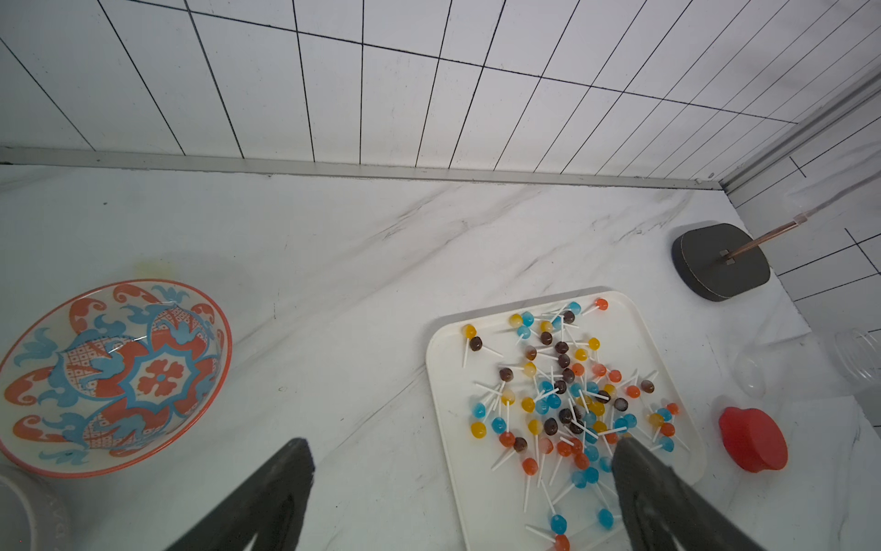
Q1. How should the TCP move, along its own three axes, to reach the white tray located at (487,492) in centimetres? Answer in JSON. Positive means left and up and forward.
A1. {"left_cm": -2.9, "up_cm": -20.6, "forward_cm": 10.8}

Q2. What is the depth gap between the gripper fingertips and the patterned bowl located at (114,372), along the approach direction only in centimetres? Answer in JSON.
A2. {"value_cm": 11.4}

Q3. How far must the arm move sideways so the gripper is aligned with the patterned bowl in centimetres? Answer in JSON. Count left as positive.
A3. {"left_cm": 25.4}

